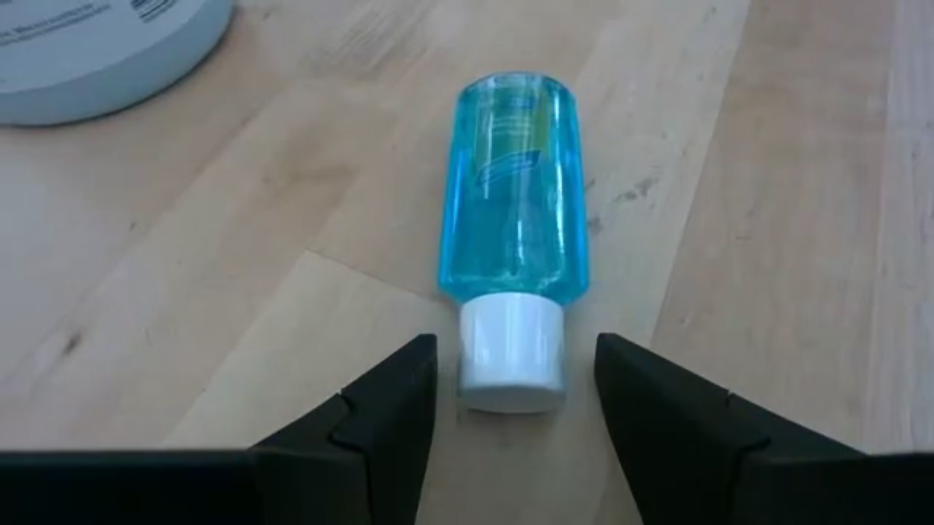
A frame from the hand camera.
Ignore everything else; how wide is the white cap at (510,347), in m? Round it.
Roughly 0.02 m.
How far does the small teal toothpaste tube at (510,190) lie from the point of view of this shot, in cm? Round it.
Depth: 11 cm.
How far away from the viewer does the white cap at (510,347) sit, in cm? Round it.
About 9 cm.
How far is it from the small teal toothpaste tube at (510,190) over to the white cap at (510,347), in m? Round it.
roughly 0.04 m
